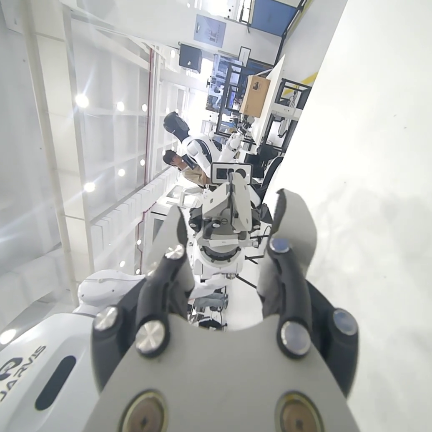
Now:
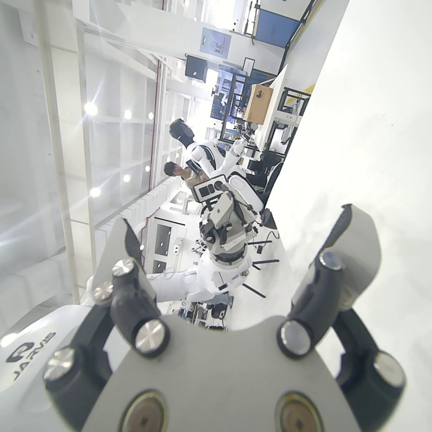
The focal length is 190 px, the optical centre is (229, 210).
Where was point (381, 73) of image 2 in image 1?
[389, 69]
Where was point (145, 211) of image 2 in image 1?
[141, 205]
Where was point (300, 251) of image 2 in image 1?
hidden
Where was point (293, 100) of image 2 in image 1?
[290, 91]
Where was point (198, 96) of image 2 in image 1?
[193, 87]
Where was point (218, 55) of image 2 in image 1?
[213, 43]
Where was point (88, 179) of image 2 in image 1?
[81, 173]
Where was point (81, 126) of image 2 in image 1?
[73, 119]
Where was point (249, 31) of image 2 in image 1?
[245, 19]
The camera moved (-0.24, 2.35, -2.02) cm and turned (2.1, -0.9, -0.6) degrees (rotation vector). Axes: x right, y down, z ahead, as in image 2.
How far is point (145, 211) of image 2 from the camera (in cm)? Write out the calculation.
Same point in image 1: (141, 205)
Lens distortion: small
Corrected for the turn = (141, 205) rotated by (-2.1, 0.9, 0.6) degrees = (145, 211)
Parallax in x = 145 − 145 = 0 px, too small to triangulate
Estimated depth ≈ 561.8 cm
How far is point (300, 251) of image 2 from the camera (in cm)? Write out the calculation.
Same point in image 1: hidden, so can't triangulate
Estimated depth ≈ 36.6 cm
